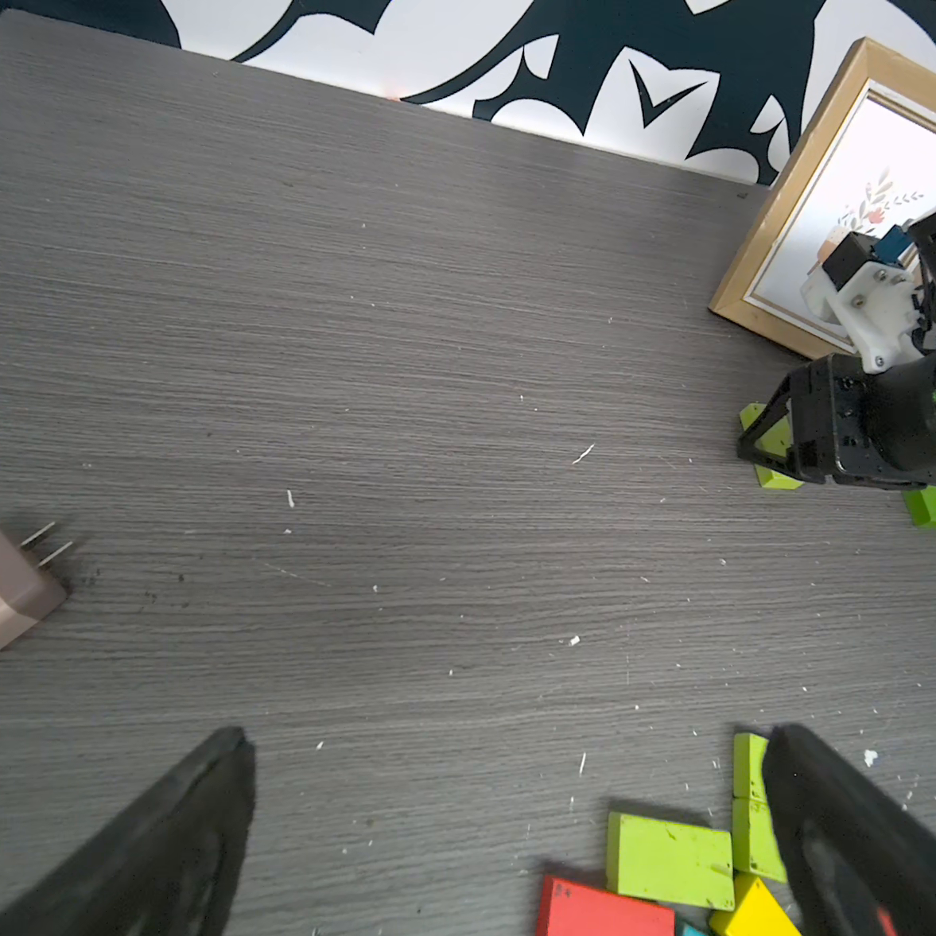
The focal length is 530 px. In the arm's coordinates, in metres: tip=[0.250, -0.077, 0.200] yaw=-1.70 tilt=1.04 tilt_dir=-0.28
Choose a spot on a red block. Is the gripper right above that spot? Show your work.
Red block: at (589, 922)
Going straight down, the gripper lands at: (399, 790)
Error right in the picture ≈ 0.086 m
Error up in the picture ≈ -0.046 m
Picture right, in the arm's axes = (cos(yaw), sin(yaw)) = (cos(-1.70), sin(-1.70)) = (-0.129, -0.992)
Picture up, in the arm's axes = (-sin(yaw), cos(yaw)) = (0.992, -0.129)
Move = error right * picture right + error up * picture up = 0.086 * (-0.129, -0.992) + (-0.046) * (0.992, -0.129) = (-0.057, -0.079) m
Target = tip + move = (0.250, -0.077) + (-0.057, -0.079) = (0.193, -0.156) m
Length of the move = sqrt((-0.057)^2 + (-0.079)^2) = 0.097 m
Lined up (within 0.02 m)? 0.097 >= 0.02, so no
